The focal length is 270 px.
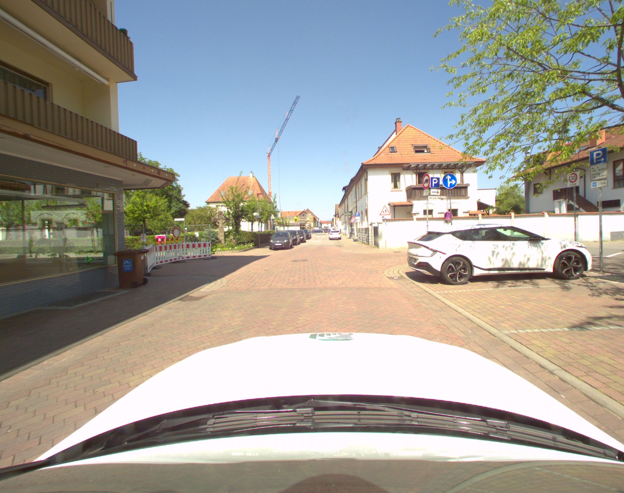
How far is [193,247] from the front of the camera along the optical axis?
15892mm

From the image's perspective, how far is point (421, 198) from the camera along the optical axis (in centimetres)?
2045

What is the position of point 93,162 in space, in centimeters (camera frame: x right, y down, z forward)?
(-478, -184, 613)

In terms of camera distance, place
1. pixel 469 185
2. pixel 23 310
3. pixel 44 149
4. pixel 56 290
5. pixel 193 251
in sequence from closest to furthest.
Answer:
1. pixel 44 149
2. pixel 23 310
3. pixel 56 290
4. pixel 193 251
5. pixel 469 185

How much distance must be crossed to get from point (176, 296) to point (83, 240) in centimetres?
1899

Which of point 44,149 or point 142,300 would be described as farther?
point 142,300

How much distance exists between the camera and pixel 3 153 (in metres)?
5.49

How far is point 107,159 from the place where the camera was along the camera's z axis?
19.9 feet

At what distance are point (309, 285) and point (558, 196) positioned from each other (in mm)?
29615

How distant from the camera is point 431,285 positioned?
6.85 meters

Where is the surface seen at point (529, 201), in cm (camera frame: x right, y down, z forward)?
(2483, -512, 2895)

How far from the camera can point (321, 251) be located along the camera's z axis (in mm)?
18347

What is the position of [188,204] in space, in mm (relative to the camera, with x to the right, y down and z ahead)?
(-34964, -12012, 78616)

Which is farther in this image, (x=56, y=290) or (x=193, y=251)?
(x=193, y=251)

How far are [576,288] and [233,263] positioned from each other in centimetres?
1231

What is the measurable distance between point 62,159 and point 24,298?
9.64 ft

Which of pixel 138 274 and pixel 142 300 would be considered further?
pixel 138 274

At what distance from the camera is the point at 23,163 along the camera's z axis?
5873 millimetres

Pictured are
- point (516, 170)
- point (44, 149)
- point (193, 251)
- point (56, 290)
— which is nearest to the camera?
point (44, 149)

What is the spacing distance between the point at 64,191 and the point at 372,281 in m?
9.16

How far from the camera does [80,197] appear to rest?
8572mm

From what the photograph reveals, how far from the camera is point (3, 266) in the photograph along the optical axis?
7.84m

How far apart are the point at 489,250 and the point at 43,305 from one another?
1051 centimetres
